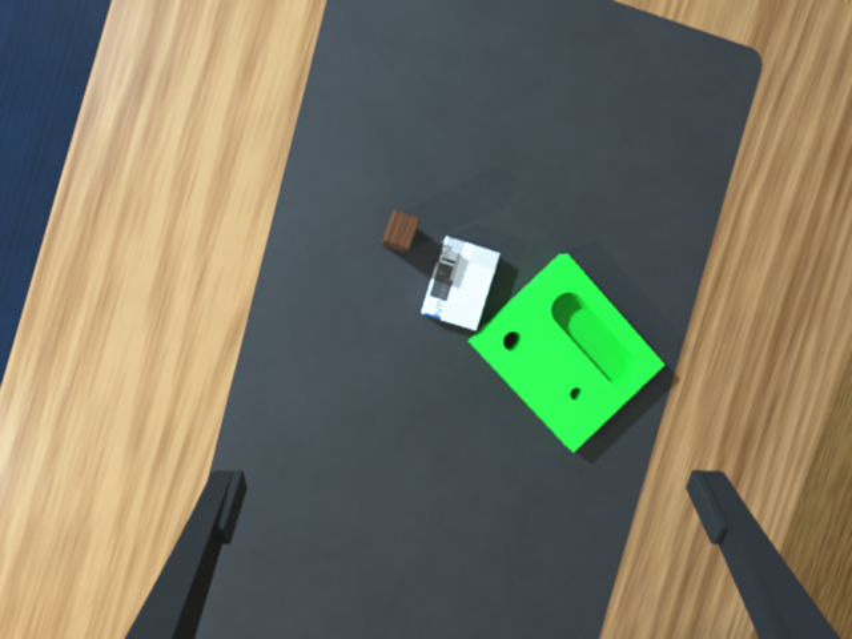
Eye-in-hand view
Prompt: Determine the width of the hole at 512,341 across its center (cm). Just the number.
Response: 1.5

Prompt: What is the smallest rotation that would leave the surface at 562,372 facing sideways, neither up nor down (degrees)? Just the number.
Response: 90

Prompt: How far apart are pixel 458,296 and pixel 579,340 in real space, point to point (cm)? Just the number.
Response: 10.2

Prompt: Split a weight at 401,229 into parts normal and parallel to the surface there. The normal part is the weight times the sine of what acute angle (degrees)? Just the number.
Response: 90

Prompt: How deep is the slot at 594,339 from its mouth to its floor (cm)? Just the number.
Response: 1.7

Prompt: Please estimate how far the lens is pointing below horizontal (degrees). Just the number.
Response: 82

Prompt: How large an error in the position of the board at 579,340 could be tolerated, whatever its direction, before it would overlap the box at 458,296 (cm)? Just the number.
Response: 0.5

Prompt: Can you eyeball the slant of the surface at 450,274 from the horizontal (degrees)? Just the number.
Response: 0

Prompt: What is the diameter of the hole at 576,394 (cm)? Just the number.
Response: 1.0

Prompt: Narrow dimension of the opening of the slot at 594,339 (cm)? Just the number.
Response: 2.6

